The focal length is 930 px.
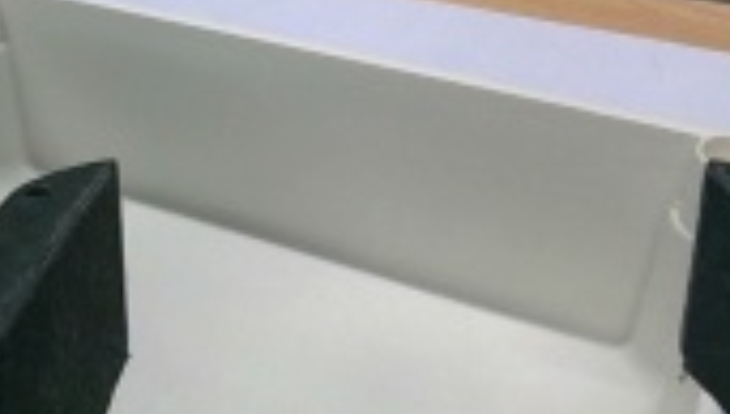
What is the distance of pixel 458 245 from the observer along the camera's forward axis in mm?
313

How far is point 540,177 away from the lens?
28.8 centimetres

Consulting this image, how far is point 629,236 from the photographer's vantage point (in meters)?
0.286

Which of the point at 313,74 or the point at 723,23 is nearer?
the point at 313,74

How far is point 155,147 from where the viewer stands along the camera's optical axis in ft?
1.151

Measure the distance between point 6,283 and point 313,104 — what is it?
0.781 feet

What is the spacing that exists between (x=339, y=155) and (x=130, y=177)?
0.322 ft

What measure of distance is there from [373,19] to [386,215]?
0.634ft

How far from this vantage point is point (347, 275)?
0.334 meters

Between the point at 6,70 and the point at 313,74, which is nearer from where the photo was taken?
the point at 313,74

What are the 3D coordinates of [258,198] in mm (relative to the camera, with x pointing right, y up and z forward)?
(-40, 3, 341)

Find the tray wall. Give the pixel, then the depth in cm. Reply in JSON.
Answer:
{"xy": [386, 164], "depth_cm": 30.9}

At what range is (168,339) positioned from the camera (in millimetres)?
310

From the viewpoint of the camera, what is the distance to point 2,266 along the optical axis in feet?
0.257

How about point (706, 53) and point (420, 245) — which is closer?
point (420, 245)

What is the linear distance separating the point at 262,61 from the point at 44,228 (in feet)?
0.755

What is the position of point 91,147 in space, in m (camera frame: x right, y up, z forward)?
(-0.109, 0.024, 0.366)

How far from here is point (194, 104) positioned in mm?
332
